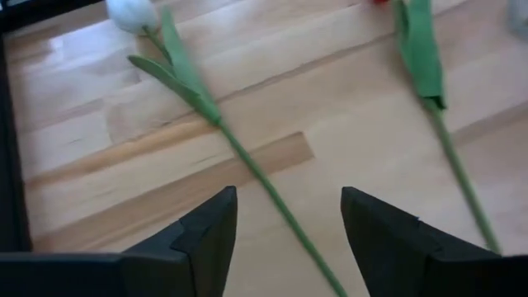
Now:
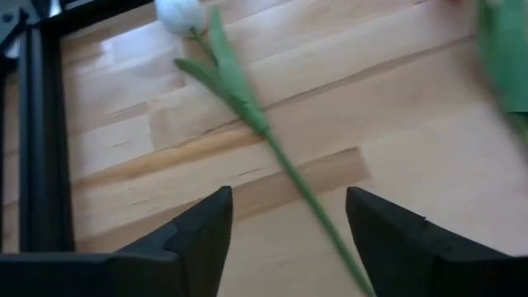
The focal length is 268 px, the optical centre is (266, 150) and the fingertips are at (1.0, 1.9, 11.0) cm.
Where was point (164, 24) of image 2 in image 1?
[116, 22]
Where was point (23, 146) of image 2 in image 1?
out of view
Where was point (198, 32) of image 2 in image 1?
[151, 30]
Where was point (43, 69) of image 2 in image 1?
out of view
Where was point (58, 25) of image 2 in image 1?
[2, 22]
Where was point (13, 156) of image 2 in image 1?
out of view
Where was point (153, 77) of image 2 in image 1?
[106, 73]
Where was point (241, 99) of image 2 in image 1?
[195, 93]
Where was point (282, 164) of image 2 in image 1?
[235, 150]
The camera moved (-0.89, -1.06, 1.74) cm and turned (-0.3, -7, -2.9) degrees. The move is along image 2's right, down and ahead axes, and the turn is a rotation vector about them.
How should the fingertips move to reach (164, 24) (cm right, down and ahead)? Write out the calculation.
Same point in image 1: (116, 22)
Lens distortion: small
Without the rotation = (116, 22) rotated by (0.3, 7, 2.9) degrees = (162, 21)
Shift in y = 21 − 24 = -3 px, too small to triangulate
Depth ≈ 20.4 cm
Right of the camera = (x − centre x) × depth ÷ focal length = (164 − 266) × 20.4 ÷ 268 = -7.8 cm
Down from the camera = (y − centre y) × depth ÷ focal length = (24 − 150) × 20.4 ÷ 268 = -9.6 cm
From the fingertips = (right, down, depth) − fingertips = (-7.8, -9.6, 20.4) − (1.0, 1.9, 11.0) = (-8.8, -11.5, 9.4) cm
If I closed now, would that point be between the fingertips? no
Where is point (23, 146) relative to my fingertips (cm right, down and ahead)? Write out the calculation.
Same point in image 1: out of view, so can't triangulate
Depth ≈ 19.2 cm
Right of the camera ≈ -17.6 cm
Down from the camera ≈ -0.3 cm
From the fingertips = (right, down, depth) − fingertips = (-17.6, -0.3, 19.2) − (1.0, 1.9, 11.0) = (-18.6, -2.2, 8.2) cm
If I closed now, would that point be between the fingertips? no
